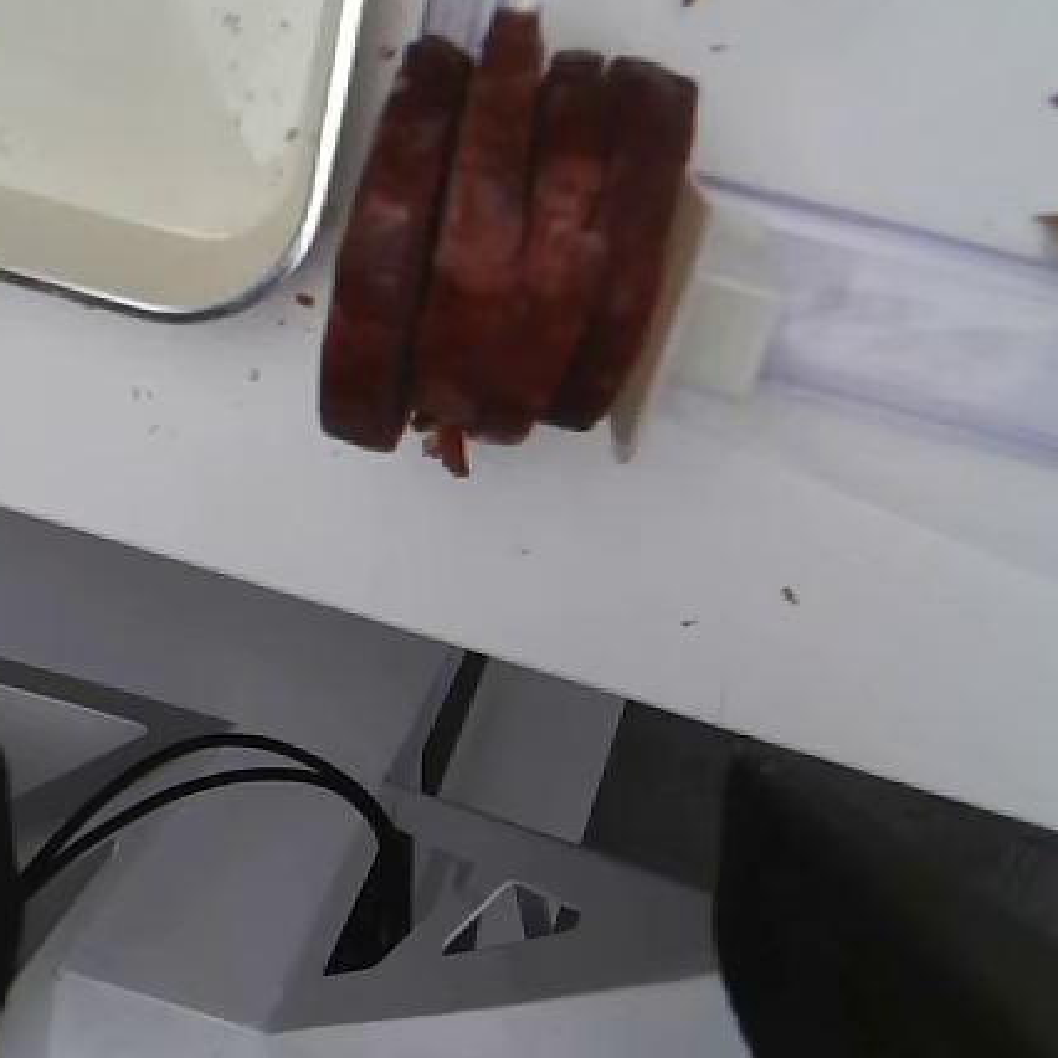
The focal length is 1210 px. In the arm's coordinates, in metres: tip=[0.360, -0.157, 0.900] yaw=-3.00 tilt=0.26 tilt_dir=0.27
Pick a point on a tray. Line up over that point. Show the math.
Tray: at (95, 122)
Where the gripper would land: (536, 411)
Offset right in the image: about -0.087 m
Offset up in the image: about 0.051 m
Image right, in the arm's axes = (cos(yaw), sin(yaw)) = (cos(-3.00), sin(-3.00)) = (-0.990, -0.141)
Image up, in the arm's axes = (-sin(yaw), cos(yaw)) = (0.141, -0.990)
Move = offset right * image right + offset up * image up = -0.087 * (-0.990, -0.141) + 0.051 * (0.141, -0.990) = (0.093, -0.038) m
New position = tip + move = (0.360, -0.157) + (0.093, -0.038) = (0.453, -0.195) m
Length of the move = sqrt(0.093^2 + (-0.038)^2) = 0.100 m
Already lined up (within 0.02 m)? 0.100 >= 0.02, so no
